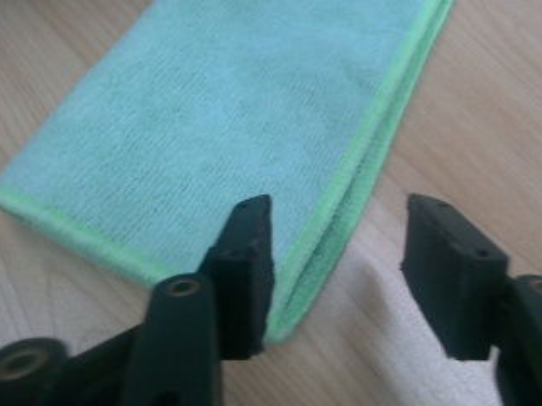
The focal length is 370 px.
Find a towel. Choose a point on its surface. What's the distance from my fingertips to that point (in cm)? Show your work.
Where the fingertips would meet: at (336, 224), depth ≈ 11.2 cm
Towel: at (239, 102), depth ≈ 15.8 cm
Ahead = object depth − fingertip depth = 15.8 − 11.2 = 4.6 cm
Right of the fingertips ≈ -3.8 cm
Down from the fingertips ≈ -5.0 cm
Straight-line distance = √(ahead² + right² + down²) = √(4.6² + (-3.8)² + (-5.0)²) = 7.8 cm
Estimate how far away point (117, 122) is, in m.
0.149
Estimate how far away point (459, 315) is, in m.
0.073
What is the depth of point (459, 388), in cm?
12.0
